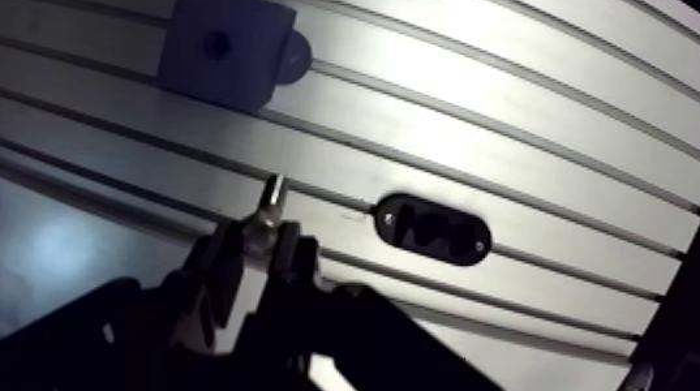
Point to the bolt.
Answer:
(270, 203)

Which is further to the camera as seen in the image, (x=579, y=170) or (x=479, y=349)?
(x=479, y=349)

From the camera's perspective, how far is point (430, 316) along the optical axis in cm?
44.2

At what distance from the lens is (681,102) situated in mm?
379

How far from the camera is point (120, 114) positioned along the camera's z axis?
0.398m

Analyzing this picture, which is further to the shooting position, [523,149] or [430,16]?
[523,149]

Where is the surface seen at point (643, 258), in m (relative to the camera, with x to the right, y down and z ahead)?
(0.287, 0.062, 0.425)

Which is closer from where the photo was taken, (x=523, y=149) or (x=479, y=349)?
(x=523, y=149)

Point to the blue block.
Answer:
(224, 48)

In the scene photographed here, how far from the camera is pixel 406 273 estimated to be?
1.448ft

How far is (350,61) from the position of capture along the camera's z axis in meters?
0.381

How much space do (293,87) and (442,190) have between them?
148 mm

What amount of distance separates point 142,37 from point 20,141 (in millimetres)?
171

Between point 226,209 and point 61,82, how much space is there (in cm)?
19.5

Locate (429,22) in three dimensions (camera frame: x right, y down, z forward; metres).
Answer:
(0.062, -0.135, 0.370)

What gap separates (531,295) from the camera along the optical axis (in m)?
0.439

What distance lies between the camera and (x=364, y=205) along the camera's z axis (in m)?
0.422

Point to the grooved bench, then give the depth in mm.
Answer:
(505,103), 387 mm

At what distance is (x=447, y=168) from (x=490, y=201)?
0.047 meters

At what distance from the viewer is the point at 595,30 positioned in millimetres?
366
